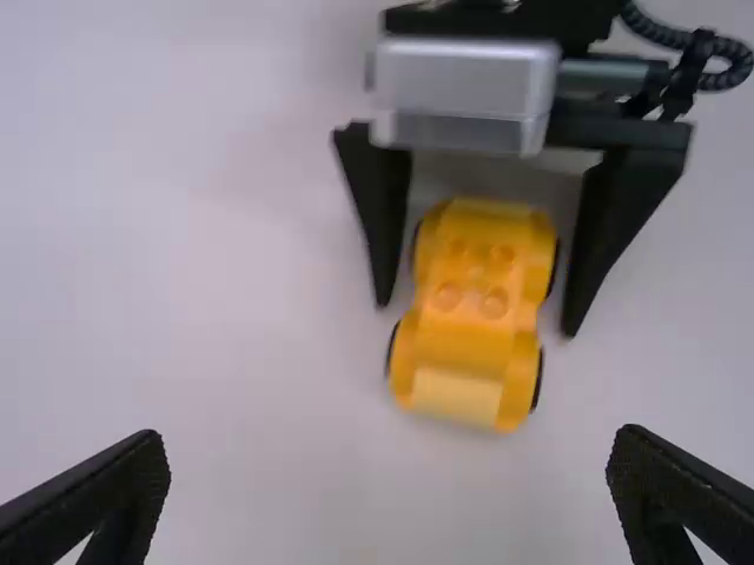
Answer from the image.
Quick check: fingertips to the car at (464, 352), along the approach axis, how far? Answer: Approx. 68 mm.
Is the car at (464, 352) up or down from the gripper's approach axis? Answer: Shift down.
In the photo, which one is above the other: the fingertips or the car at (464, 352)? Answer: In the photo, the car at (464, 352) is above the fingertips.
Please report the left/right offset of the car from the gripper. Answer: 27 mm to the right, more or less.
